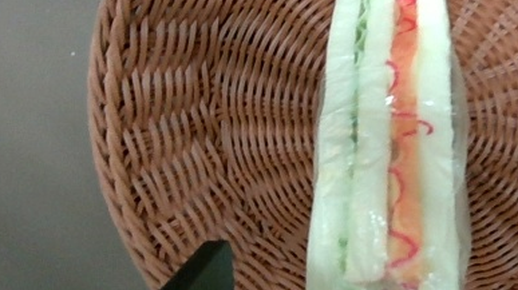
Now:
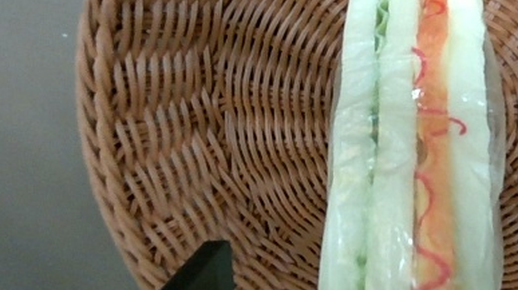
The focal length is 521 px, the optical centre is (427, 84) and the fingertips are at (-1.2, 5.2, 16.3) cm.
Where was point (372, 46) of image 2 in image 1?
[352, 59]
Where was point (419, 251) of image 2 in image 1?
[392, 232]
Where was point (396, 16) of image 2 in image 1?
[373, 33]
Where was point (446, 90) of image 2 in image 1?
[415, 96]
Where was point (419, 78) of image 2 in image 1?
[392, 86]
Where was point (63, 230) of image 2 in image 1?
[71, 233]
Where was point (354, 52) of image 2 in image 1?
[336, 65]
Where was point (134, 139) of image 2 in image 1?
[140, 147]
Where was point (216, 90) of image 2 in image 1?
[213, 101]
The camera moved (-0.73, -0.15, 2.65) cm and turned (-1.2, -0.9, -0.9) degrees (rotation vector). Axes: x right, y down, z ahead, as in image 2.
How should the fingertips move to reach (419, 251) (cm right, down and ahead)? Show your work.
In image 1: (392, 232)
Lens distortion: small
Without the rotation = (392, 232) rotated by (1.2, 0.9, 0.9) degrees = (398, 220)
Disparity in y = 220 - 251 = -31 px
Pixels from centre = 220 - 84 = 136 px
Depth = (focal length * move down - pixels from centre * move ahead) / disparity = (521 * (-0.15) - 136 * 2.65) / (-31) = (-78.15 - 360.4) / (-31) = -438.55 / (-31) = 14.1 cm
Right of the camera = (x - centre x) * depth / focal length = (419 - 427) * 14.1 / 521 = -0.2 cm
Down from the camera = (y - centre y) * depth / focal length = (251 - 84) * 14.1 / 521 = 4.5 cm
From the fingertips = (right, down, depth) - fingertips = (-0.2, 4.5, 14.1) - (-1.2, 5.2, 16.3) = (1.0, -0.7, -2.2) cm
Would closing now pinch that exact spot? maybe
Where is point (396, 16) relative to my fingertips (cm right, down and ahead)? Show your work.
In image 1: (373, 33)
Lens distortion: small
Without the rotation = (373, 33) rotated by (1.2, 0.9, 0.9) degrees = (382, 21)
Disparity in x = 382 - 396 = -14 px
Pixels from centre = 382 - 427 = -45 px
Depth = (focal length * move right - pixels from centre * move ahead) / disparity = (521 * (-0.73) - (-45) * 2.65) / (-14) = (-380.33 - (-119.25)) / (-14) = -261.08 / (-14) = 18.6 cm
Right of the camera = (x - centre x) * depth / focal length = (396 - 427) * 18.6 / 521 = -1.1 cm
Down from the camera = (y - centre y) * depth / focal length = (16 - 84) * 18.6 / 521 = -2.4 cm
From the fingertips = (right, down, depth) - fingertips = (-1.1, -2.4, 18.6) - (-1.2, 5.2, 16.3) = (0.1, -7.6, 2.3) cm
Would closing now pinch that exact spot? no
